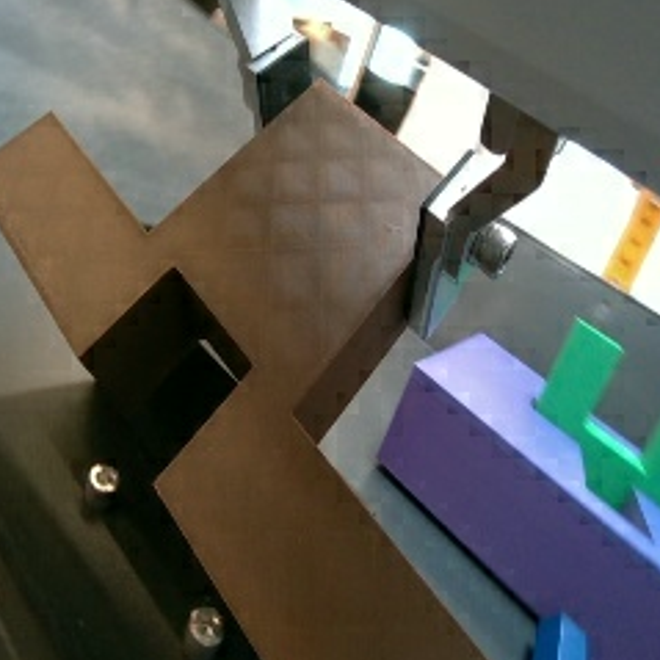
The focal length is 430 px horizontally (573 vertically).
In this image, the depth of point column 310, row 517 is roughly 8.5 cm.
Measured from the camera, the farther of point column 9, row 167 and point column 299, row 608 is point column 9, row 167.
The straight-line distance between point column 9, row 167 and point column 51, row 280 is 3.7 cm.
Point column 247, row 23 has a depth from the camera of 12.3 cm.
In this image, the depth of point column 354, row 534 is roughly 8.3 cm.
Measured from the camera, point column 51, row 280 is 10.8 cm away.
